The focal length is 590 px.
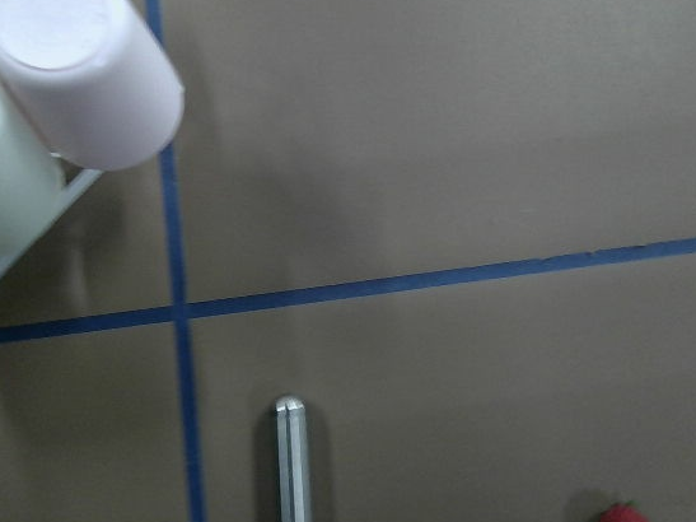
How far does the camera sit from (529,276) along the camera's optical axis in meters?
0.383

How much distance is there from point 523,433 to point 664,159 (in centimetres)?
20.3

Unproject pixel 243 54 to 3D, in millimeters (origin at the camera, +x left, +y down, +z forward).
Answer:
(69, -138, 397)

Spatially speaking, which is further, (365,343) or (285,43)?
(285,43)

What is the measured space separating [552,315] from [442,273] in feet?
0.247

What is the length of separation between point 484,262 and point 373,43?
0.164 meters

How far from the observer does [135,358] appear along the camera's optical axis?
0.367 m

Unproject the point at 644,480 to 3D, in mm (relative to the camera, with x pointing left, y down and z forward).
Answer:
(-185, 137, 368)

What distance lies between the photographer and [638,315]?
38.2 centimetres

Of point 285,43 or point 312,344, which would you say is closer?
point 312,344

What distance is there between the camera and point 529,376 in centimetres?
37.4

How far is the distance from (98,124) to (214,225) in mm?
127

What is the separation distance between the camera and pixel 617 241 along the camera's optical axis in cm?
38.9

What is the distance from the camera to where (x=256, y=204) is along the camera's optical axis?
38.3cm

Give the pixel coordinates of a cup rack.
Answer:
(8,261)

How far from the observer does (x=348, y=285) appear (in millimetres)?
378

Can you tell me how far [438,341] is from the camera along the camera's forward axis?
14.76 inches
